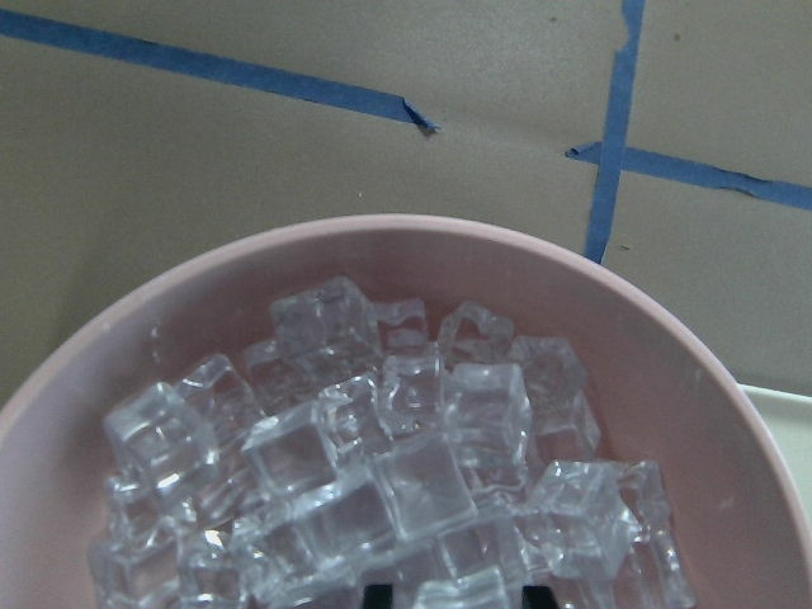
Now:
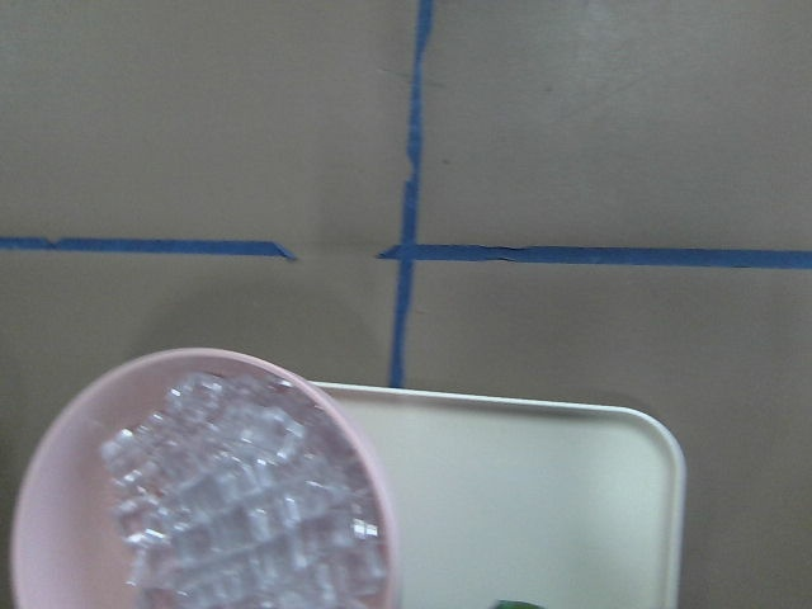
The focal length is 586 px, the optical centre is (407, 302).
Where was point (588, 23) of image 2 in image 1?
out of view
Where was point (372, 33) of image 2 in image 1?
out of view
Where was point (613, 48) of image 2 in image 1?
out of view
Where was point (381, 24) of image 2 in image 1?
out of view
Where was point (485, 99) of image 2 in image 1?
out of view
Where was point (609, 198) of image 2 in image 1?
out of view
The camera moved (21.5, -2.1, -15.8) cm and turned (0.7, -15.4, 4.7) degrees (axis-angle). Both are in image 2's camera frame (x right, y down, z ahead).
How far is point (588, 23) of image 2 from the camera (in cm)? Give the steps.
Match in image 1: out of view, so can't triangulate
Depth by eye ≈ 35.7 cm
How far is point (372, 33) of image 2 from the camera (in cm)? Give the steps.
Match in image 1: out of view, so can't triangulate
Depth by eye ≈ 38.1 cm
